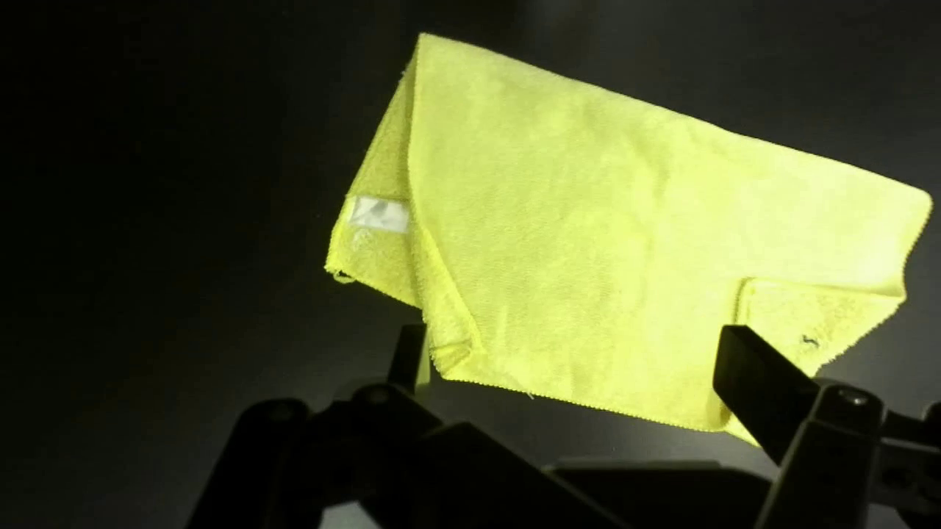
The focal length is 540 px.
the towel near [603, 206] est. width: 19 cm
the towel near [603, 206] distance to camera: 33 cm
